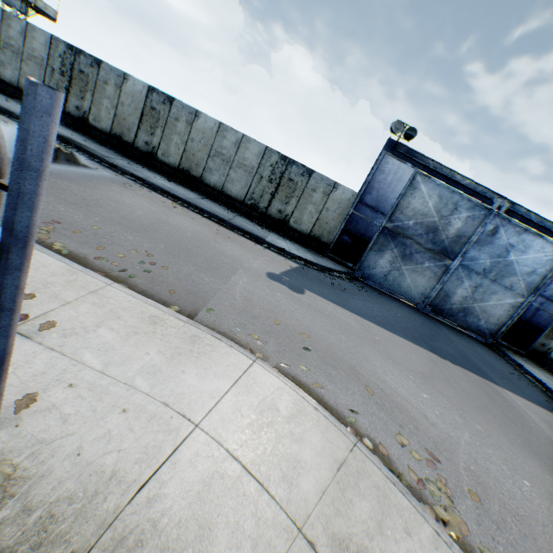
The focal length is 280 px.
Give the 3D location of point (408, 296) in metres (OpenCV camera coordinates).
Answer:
(6.80, 1.05, 14.27)

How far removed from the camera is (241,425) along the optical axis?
2801mm

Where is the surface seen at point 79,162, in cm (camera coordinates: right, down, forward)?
(-679, -392, 955)

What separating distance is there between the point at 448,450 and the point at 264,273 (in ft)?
18.3

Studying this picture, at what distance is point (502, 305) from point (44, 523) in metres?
17.6

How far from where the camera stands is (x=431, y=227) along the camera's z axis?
43.2ft

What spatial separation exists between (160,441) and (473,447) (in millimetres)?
5333

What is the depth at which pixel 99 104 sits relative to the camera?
43.7ft

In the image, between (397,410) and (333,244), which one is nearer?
(397,410)

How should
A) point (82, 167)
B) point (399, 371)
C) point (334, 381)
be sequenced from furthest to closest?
point (82, 167) > point (399, 371) > point (334, 381)

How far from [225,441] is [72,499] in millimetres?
1165

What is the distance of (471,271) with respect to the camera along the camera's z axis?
13.6 metres

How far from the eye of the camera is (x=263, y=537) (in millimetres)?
2027

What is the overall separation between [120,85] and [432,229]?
16223mm

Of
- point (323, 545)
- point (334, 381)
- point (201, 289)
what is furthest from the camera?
point (201, 289)

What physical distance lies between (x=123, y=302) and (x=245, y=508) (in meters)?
2.76

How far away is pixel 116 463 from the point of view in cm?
202

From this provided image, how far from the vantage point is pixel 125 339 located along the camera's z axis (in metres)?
3.12

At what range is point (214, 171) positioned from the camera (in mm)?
13602

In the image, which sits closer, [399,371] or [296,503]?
[296,503]

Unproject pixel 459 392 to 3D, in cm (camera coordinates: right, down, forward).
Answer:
(447, 284, 676)

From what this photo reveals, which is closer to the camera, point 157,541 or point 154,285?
point 157,541

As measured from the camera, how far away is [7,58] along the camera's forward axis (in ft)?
43.3
